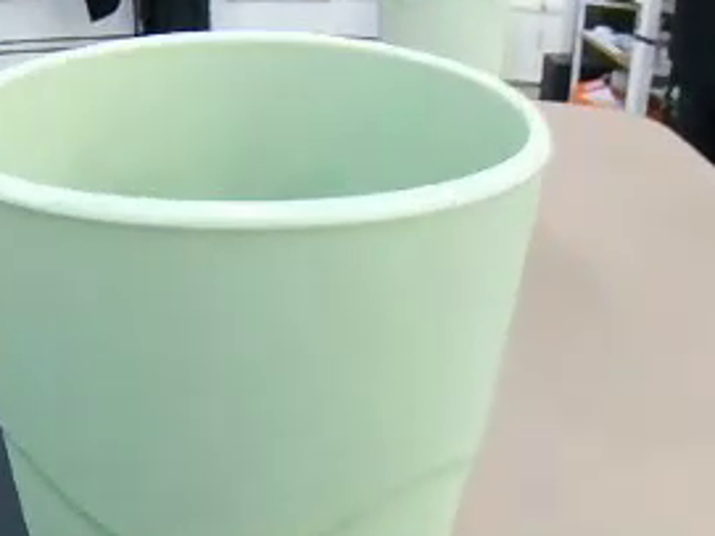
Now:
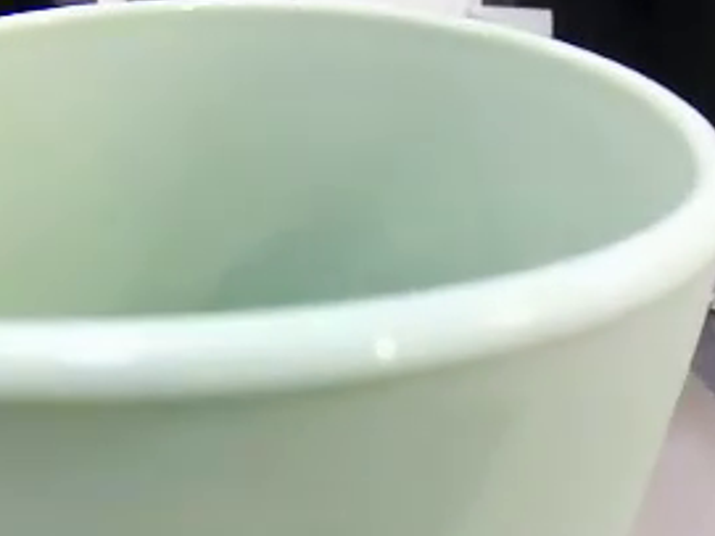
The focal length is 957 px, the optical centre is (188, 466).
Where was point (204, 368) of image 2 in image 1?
moved
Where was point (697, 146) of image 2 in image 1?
moved
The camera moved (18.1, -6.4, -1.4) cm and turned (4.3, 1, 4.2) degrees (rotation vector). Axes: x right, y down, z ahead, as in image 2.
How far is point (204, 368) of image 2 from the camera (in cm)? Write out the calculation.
Same point in image 1: it moved, so can't triangulate
Estimated depth ≈ 4.3 cm
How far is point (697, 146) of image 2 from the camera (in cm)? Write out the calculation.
Same point in image 1: it moved, so can't triangulate
Estimated depth ≈ 6.0 cm
